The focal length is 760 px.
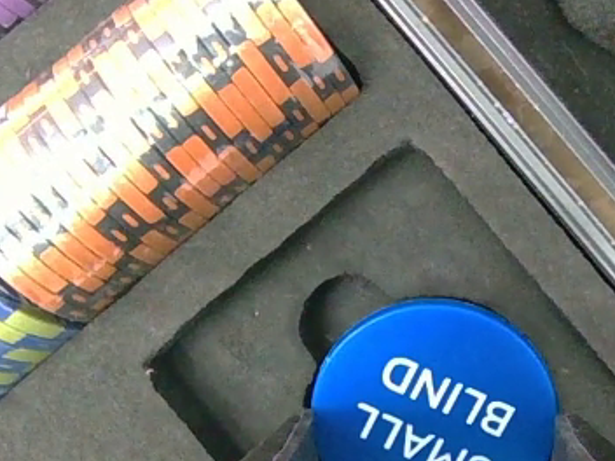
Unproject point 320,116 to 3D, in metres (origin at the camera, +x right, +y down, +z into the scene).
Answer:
(0.003, -0.021, 0.140)

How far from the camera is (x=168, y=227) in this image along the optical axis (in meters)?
0.14

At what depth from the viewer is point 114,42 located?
0.443 ft

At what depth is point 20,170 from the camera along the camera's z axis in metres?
0.14

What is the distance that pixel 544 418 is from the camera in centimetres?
13.7

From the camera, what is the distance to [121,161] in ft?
0.44

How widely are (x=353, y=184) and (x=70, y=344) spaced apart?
6.1 cm

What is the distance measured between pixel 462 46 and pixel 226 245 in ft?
0.19

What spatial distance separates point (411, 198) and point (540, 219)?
2.7cm

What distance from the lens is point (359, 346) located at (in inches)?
5.60

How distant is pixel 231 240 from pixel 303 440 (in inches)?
1.64

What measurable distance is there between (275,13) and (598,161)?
6.2 centimetres

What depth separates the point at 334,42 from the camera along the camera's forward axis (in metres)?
0.14

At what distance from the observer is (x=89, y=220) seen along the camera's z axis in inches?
5.36

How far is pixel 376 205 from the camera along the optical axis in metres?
0.15

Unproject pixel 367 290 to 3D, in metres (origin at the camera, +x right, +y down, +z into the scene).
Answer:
(0.013, 0.013, 0.160)

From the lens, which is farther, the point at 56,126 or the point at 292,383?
the point at 292,383

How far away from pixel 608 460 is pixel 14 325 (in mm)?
102

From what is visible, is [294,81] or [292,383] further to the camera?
[292,383]

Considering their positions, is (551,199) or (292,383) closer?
(551,199)

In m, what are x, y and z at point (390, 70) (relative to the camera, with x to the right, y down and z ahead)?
(0.016, -0.030, 0.142)
